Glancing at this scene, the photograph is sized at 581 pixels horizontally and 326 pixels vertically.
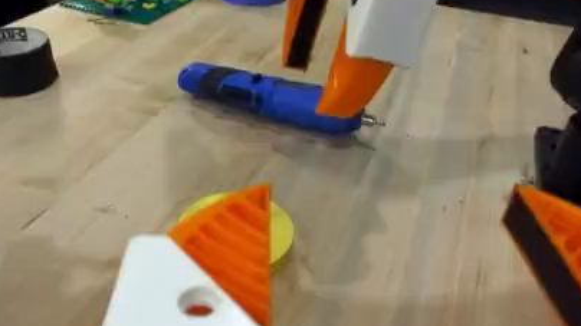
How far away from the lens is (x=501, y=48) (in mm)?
787

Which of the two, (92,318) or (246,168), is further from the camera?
(246,168)

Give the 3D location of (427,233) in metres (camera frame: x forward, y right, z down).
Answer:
(0.434, 0.112, 0.058)

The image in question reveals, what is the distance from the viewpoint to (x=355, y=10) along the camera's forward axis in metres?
0.247

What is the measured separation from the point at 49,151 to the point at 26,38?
0.179 meters

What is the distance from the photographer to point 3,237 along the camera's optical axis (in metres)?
0.390

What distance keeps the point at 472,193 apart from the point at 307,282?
19.6 cm

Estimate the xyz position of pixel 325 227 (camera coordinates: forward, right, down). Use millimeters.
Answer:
(430, 29, 53)

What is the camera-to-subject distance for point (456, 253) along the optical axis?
418 millimetres

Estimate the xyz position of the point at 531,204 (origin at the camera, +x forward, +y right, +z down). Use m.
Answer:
(0.185, 0.083, 0.015)

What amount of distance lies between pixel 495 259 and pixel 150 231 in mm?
272

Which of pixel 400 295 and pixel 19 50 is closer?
pixel 400 295

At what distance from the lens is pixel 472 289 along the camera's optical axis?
38.7 cm

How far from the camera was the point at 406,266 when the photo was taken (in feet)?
1.315

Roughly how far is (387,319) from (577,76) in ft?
0.766

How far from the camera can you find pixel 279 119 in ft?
1.808

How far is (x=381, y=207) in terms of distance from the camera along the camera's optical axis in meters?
0.458

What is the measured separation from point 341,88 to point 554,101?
487 millimetres

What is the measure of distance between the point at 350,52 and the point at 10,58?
443 mm

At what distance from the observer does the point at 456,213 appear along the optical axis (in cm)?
45.9

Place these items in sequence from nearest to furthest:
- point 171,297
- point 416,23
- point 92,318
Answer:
1. point 171,297
2. point 416,23
3. point 92,318

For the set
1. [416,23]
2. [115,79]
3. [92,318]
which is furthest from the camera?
[115,79]

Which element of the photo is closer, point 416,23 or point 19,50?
point 416,23
